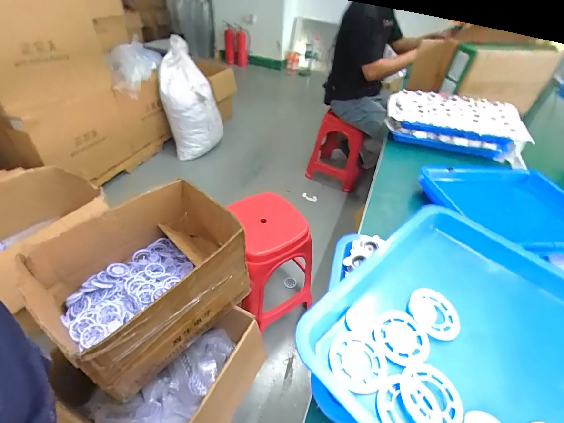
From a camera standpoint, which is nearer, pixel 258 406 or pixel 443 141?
pixel 443 141

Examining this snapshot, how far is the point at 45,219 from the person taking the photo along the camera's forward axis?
4.066 feet

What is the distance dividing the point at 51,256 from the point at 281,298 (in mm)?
900

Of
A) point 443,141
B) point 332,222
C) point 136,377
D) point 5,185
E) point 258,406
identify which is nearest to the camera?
point 136,377

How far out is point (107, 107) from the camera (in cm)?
149.9

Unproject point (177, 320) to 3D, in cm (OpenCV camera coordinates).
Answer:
(-23.2, 24.4, 64.4)

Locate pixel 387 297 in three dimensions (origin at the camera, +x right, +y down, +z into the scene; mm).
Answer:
(128, 104, 349)

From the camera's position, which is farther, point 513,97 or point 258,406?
point 513,97

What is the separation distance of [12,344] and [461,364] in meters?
0.449

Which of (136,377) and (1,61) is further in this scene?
(1,61)

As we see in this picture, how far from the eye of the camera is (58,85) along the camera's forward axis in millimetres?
1377

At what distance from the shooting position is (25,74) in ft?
4.251

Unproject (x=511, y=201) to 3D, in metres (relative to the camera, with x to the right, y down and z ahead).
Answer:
(0.628, -0.027, 0.789)

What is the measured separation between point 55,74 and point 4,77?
194mm

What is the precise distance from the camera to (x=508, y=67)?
38.73 inches

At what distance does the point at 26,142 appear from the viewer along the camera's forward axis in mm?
1291

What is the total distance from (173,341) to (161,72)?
1.594m

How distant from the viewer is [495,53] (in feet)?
3.073

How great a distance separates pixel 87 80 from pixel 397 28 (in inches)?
76.81

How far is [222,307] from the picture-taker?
2.583 ft

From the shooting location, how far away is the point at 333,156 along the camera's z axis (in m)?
1.978

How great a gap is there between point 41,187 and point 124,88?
29.12 inches

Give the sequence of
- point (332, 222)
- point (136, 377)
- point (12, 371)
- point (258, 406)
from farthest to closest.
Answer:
1. point (332, 222)
2. point (258, 406)
3. point (136, 377)
4. point (12, 371)
